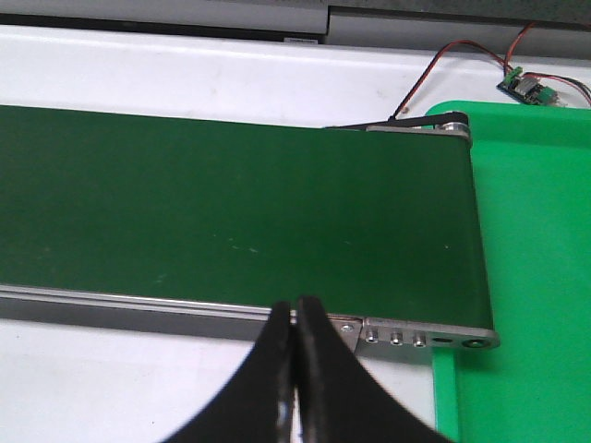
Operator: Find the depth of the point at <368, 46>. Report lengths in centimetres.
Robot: 50.8 centimetres
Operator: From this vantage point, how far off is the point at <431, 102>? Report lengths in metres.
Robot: 0.458 metres
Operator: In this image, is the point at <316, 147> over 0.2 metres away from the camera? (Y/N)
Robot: Y
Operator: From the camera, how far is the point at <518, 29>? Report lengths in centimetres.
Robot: 46.9 centimetres
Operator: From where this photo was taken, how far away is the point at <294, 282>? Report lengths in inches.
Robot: 11.2 inches
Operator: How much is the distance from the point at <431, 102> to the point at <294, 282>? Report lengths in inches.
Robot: 10.6 inches
